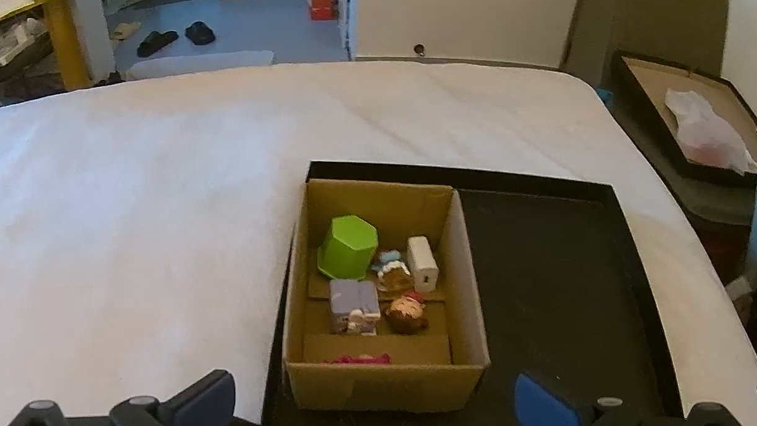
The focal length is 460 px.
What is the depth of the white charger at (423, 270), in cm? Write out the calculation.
Physical span: about 6.0 cm
Edge pixels: (412, 236), (430, 292)
Span in pixels = sqrt((430 - 412)^2 + (292 - 236)^2) = 59 px
Distance = focal length * physical span / span in pixels = 460 * 6.0 / 59 = 46.8 cm
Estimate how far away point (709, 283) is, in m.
0.51
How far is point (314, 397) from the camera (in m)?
0.35
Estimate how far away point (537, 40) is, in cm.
168.5
